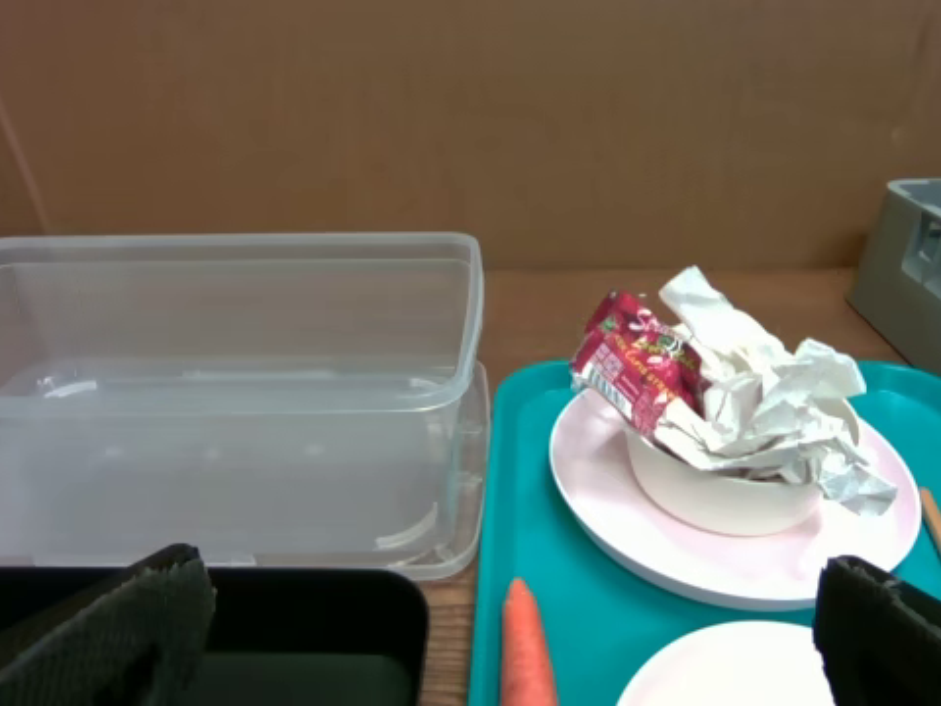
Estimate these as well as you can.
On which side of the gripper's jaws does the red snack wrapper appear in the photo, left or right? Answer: right
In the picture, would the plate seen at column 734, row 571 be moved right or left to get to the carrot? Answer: left
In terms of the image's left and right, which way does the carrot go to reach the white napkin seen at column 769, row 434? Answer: right
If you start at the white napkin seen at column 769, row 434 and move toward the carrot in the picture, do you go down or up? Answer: down
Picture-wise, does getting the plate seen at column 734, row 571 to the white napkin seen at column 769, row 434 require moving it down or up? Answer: up
